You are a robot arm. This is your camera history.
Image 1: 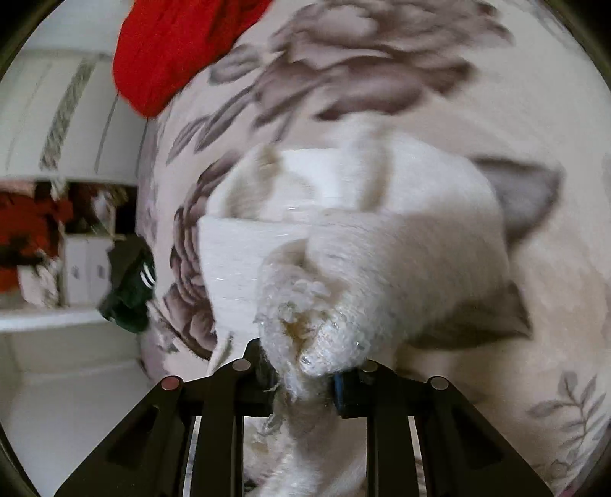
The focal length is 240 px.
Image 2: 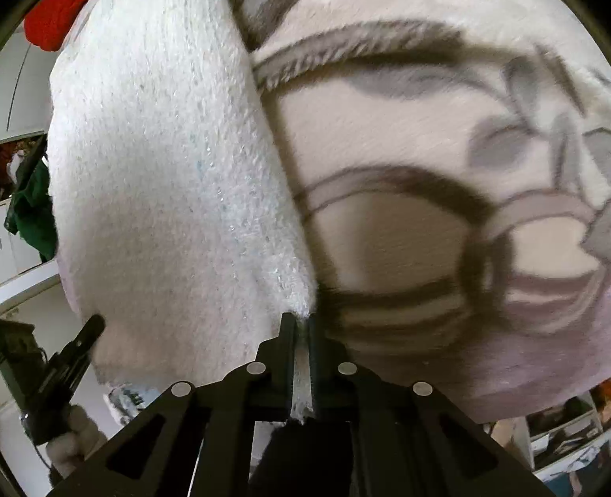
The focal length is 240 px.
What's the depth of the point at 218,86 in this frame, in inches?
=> 3.0 inches
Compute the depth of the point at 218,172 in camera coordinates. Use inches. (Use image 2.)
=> 3.6 inches
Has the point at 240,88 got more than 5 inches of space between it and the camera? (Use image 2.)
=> No
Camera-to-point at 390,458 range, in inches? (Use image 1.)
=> 1.6 inches
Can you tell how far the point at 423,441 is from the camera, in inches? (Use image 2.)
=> 1.7 inches
